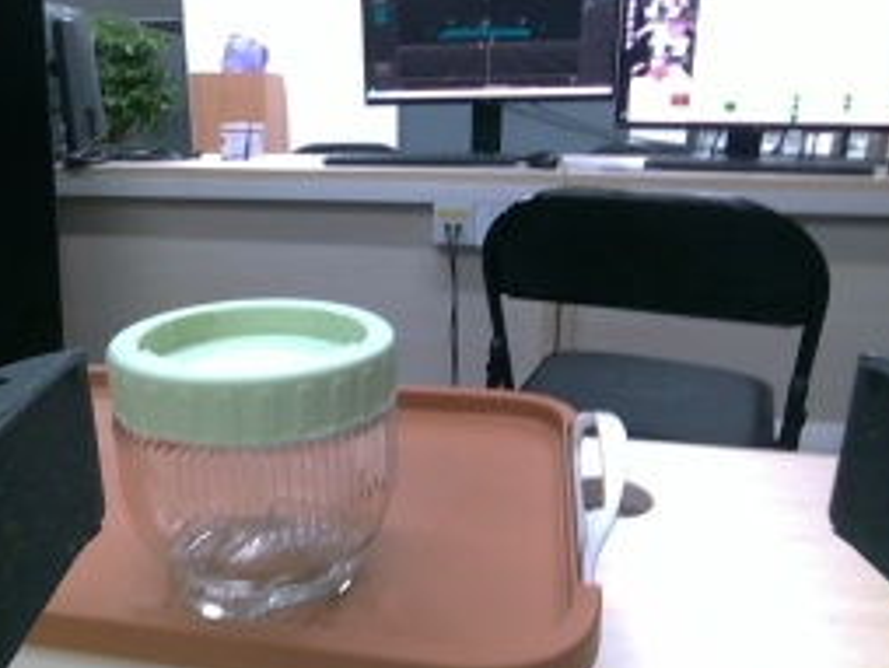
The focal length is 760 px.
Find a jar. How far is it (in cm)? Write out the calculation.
Pixel: (253, 449)
Opposite edges: (126, 466), (392, 450)
Apparent size = √((392 - 126)² + (466 - 450)²) = 266 px
Real size ≈ 6.8 cm
Depth = focal length · real size / apparent size = 760 · 6.8 / 266 = 19.4 cm
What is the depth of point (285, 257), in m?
1.653
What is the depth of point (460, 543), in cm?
23.6
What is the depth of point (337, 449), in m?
0.188
